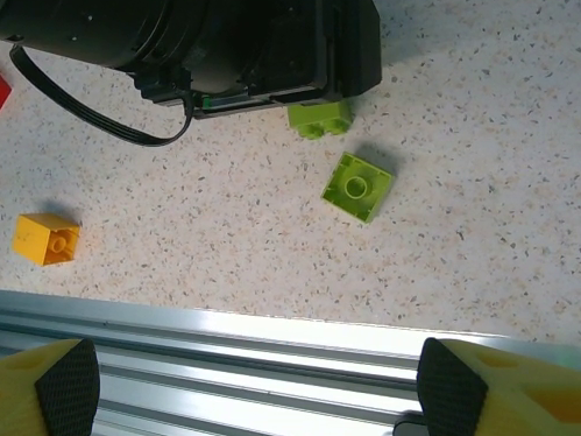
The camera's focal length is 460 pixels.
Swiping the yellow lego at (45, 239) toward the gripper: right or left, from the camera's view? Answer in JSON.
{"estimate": "right"}
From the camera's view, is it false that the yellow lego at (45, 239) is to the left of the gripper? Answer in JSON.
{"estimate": "no"}
